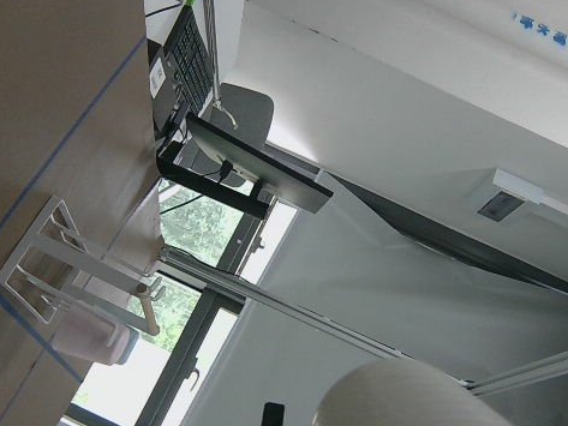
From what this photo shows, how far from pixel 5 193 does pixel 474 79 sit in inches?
84.36

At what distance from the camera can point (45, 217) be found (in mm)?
730

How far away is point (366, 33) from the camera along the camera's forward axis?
2384 millimetres

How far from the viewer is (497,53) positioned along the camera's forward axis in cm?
244.7

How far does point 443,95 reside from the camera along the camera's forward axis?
2.351 metres

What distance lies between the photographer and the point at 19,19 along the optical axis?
1.706 feet

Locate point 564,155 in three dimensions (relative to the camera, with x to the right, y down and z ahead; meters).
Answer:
(1.174, -0.240, 2.352)

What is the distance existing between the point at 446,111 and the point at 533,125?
1.169 feet

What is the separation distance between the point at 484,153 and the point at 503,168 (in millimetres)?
129

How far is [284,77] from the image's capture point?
104.79 inches

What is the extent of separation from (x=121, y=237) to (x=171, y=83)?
32.1 cm

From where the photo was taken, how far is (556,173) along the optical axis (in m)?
2.457

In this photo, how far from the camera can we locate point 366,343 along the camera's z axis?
147.6 centimetres

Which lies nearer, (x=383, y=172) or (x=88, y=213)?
(x=88, y=213)

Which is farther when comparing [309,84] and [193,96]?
[309,84]

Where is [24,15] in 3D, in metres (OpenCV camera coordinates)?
(-0.240, -0.183, 0.523)

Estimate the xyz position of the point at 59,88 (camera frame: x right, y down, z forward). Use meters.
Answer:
(-0.255, -0.142, 0.640)

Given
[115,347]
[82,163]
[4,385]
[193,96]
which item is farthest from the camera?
[193,96]

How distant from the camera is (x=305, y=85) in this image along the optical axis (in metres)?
2.654

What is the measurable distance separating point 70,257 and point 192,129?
0.466 meters

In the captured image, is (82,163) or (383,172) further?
(383,172)

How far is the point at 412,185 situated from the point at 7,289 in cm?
247.8

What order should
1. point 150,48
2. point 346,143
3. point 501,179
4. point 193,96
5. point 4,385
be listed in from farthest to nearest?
point 346,143, point 501,179, point 193,96, point 150,48, point 4,385
